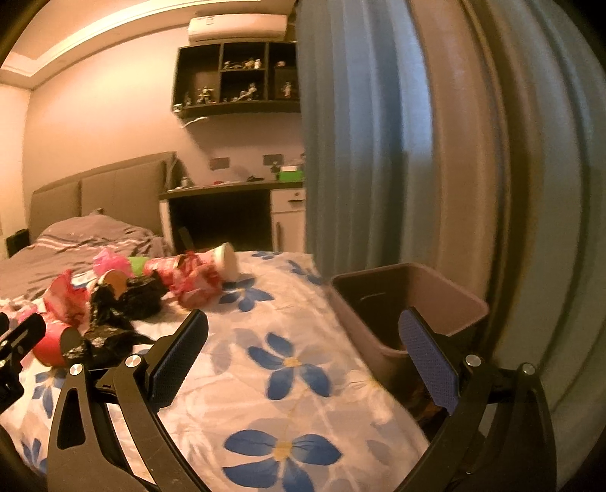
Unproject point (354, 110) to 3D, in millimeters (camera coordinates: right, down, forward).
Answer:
(189, -495, 729)

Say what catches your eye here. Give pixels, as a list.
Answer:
- brown bin [409,303]

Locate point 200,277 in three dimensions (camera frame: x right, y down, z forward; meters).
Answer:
(-0.149, 0.044, 0.322)

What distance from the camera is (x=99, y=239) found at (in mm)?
1146

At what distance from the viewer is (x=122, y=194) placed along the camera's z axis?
4.495 ft

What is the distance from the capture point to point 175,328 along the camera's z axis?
10.82 inches

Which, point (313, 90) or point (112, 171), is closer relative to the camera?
point (313, 90)

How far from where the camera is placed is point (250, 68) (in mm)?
1399

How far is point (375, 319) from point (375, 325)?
1.5 centimetres

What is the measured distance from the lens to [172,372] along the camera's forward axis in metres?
0.069

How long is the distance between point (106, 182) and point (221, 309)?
185.2 centimetres

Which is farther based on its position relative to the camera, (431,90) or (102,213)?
(102,213)

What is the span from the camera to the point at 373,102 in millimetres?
616

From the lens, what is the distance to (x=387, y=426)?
0.186 meters

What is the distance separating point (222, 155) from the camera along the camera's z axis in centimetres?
175.7

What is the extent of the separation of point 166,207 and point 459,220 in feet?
4.789

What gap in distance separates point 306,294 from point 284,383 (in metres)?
0.215

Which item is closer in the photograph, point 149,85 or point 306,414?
point 306,414
